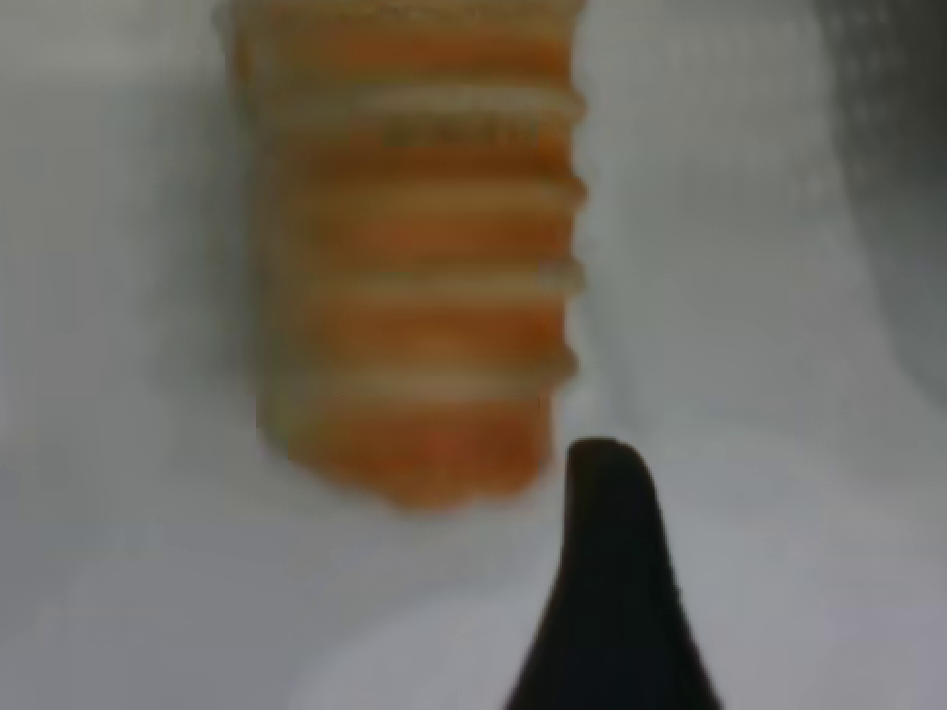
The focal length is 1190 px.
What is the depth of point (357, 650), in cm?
24.5
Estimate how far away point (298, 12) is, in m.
0.213
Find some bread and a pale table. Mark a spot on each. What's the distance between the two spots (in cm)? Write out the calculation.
Bread: pixel (409, 145), depth ≈ 20.7 cm
Pale table: pixel (4, 263), depth ≈ 22.7 cm
Gap in the image plane ≈ 7.9 cm
Depth gap = 22.7 - 20.7 = 2.0 cm
Distance = √(gap in the image plane² + depth gap²) = √(7.9² + 2.0²) = 8.1 cm
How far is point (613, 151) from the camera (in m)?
0.260
